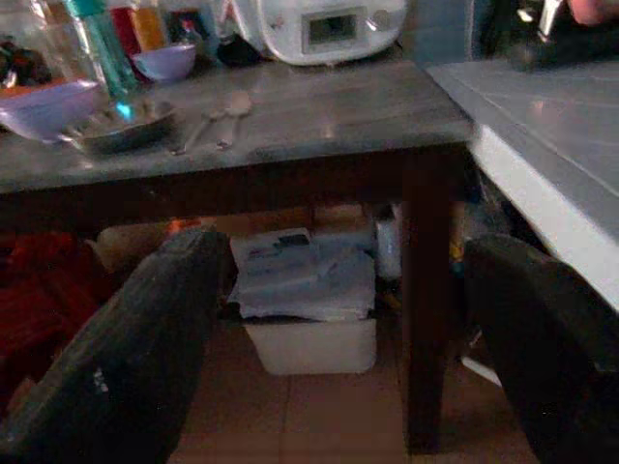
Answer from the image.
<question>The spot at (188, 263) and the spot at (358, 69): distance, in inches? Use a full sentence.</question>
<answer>The distance from the spot at (188, 263) to the spot at (358, 69) is 28.5 in.</answer>
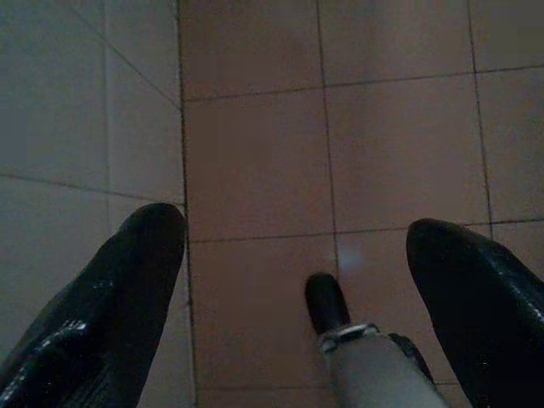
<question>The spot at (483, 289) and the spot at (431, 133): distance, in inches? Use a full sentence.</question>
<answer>The distance from the spot at (483, 289) to the spot at (431, 133) is 26.4 in.</answer>
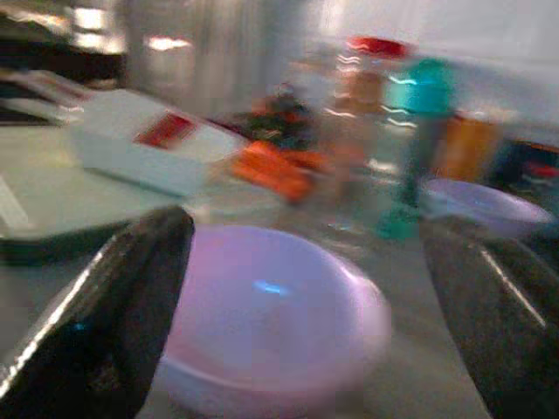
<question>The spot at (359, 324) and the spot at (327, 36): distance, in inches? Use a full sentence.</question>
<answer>The distance from the spot at (359, 324) to the spot at (327, 36) is 30.1 in.</answer>
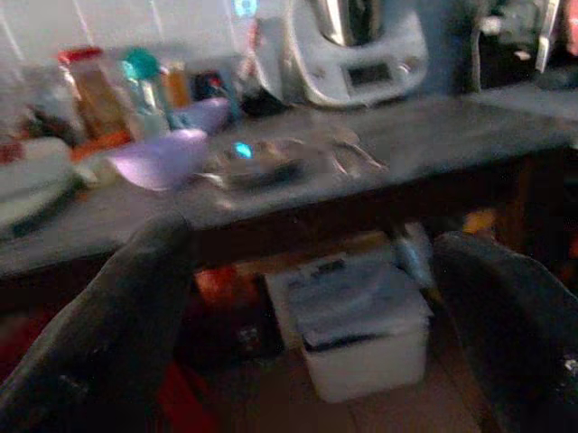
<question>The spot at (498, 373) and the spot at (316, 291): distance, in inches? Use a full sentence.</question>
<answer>The distance from the spot at (498, 373) to the spot at (316, 291) is 36.7 in.</answer>
